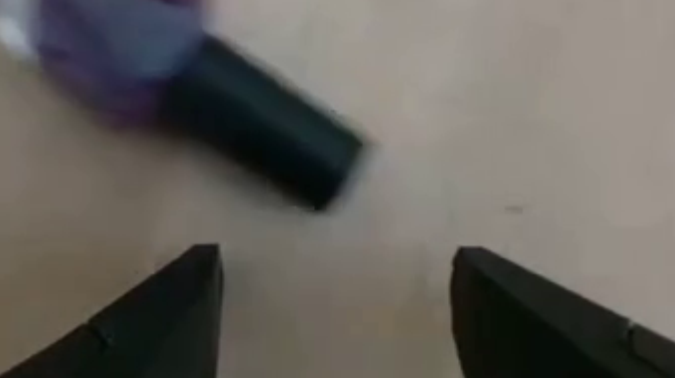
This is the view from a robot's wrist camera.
(1) A speaker who always confuses left and right asks for 'the left one' of the purple nail polish bottle at column 107, row 35 and the black cap at column 267, row 133 in this picture. Which do they actually want, the black cap at column 267, row 133 or the purple nail polish bottle at column 107, row 35? Answer in JSON.
Solution: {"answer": "the black cap"}
(2) If the black cap at column 267, row 133 and the purple nail polish bottle at column 107, row 35 were swept leftward together in the camera's view, which of the purple nail polish bottle at column 107, row 35 or the black cap at column 267, row 133 would be at the back, liable to be bumped from behind? Answer in JSON.
Solution: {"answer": "the black cap"}
